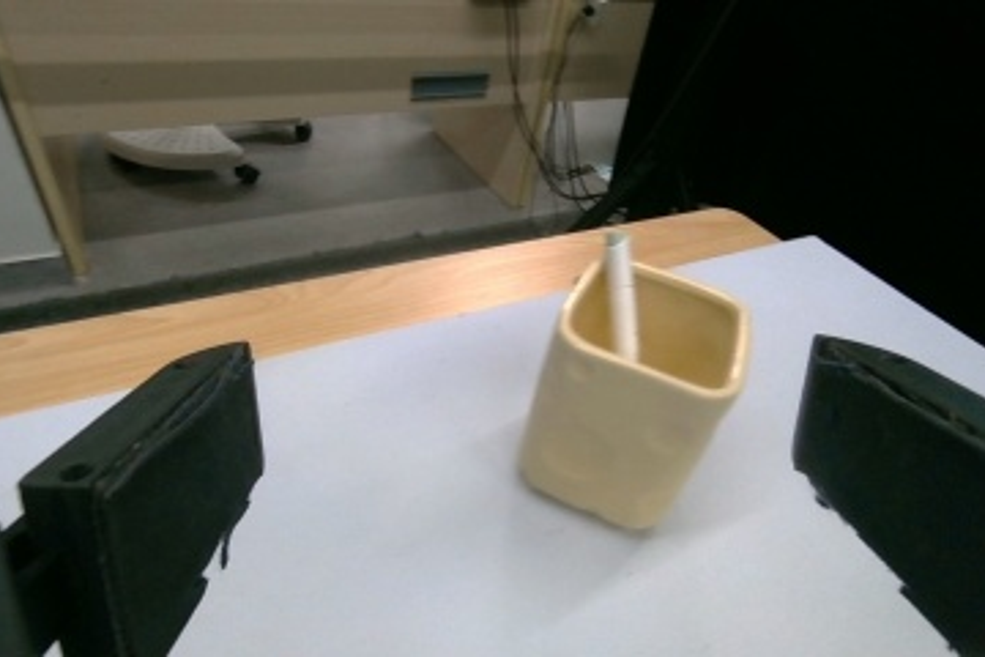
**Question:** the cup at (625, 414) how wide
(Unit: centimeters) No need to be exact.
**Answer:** 8

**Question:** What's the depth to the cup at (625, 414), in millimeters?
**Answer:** 260

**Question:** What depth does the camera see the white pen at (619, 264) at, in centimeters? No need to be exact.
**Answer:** 29

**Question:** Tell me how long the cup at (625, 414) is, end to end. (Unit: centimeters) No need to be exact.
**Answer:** 13

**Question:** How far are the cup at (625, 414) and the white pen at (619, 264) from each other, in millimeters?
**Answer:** 77

